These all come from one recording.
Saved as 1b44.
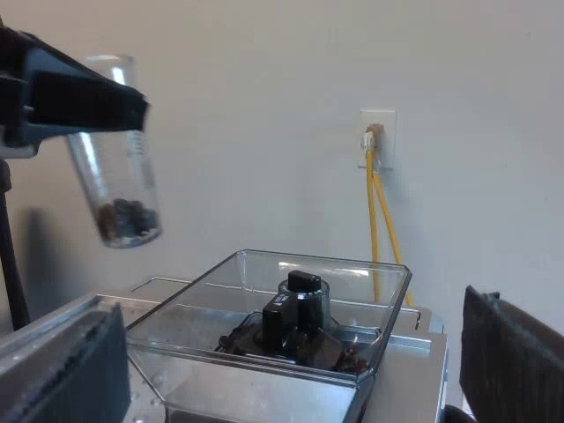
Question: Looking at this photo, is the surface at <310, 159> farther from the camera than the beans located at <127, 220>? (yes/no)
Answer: Yes

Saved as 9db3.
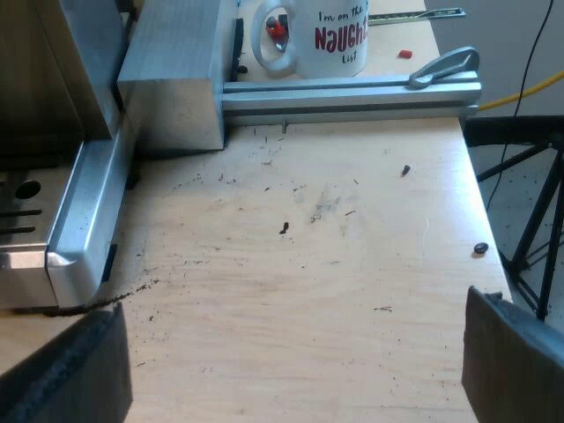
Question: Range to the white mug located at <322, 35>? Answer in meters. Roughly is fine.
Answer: About 0.51 m

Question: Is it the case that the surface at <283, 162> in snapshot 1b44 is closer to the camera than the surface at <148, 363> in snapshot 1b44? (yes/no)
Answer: No

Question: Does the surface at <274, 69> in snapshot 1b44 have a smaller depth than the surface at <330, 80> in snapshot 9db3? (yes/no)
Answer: No

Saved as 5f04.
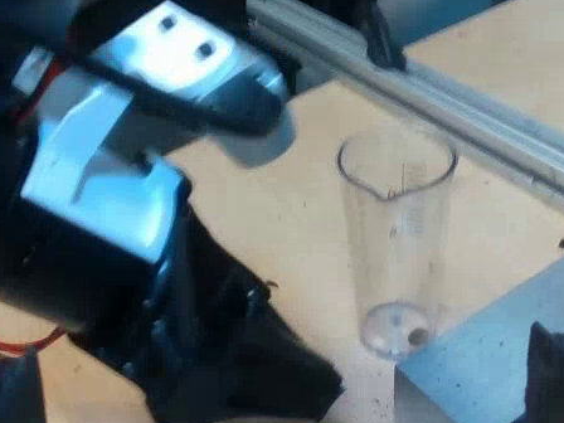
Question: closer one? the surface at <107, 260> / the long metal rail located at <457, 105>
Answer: The surface at <107, 260>

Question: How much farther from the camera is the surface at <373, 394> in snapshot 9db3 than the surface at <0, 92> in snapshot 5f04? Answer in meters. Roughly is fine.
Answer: 0.13 m

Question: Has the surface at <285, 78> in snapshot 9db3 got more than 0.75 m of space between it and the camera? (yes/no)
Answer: No

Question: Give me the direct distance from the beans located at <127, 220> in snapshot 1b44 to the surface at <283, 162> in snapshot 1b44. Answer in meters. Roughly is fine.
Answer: About 0.85 m

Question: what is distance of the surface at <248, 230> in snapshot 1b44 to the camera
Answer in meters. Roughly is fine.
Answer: About 1.25 m

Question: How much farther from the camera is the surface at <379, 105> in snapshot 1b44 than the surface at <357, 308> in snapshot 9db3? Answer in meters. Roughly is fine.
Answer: 0.70 m

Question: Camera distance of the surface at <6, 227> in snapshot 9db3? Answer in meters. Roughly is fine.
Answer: About 0.37 m

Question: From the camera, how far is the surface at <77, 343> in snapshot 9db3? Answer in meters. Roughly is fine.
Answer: About 0.08 m

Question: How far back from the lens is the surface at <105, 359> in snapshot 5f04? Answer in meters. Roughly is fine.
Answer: About 0.26 m

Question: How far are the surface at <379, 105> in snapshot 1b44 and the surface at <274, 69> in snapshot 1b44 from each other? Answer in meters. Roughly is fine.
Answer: About 0.23 m

